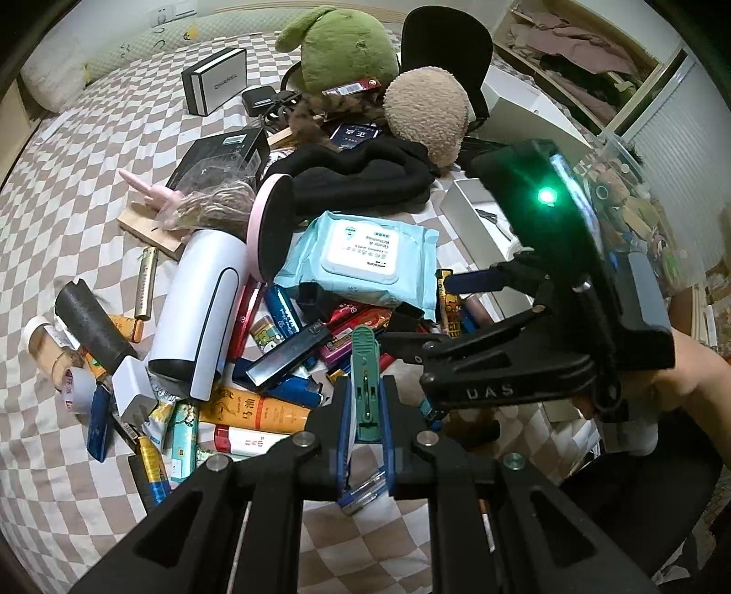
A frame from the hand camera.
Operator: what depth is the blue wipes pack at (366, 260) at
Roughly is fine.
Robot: About 10 inches from the camera.
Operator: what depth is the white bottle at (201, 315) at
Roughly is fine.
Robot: About 7 inches from the camera.
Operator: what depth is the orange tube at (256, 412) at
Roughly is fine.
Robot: About 8 inches from the camera.
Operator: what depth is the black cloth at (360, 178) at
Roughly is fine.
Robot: About 11 inches from the camera.
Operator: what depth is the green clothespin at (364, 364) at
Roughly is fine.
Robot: About 5 inches from the camera.
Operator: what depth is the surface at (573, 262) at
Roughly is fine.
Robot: About 3 inches from the camera.
